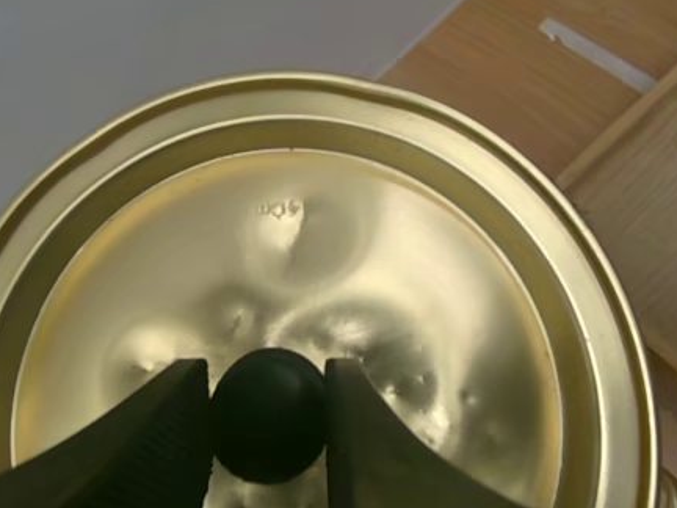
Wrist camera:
From where the picture was taken, the spot at <466, 246> is about 150 mm away.
Checking the spot at <510, 347> against the spot at <270, 18>, the farther from the camera turns out to be the spot at <270, 18>.
The spot at <561, 341> appears at a camera distance of 145 mm.
The camera depth at the spot at <217, 342> is 149 mm.
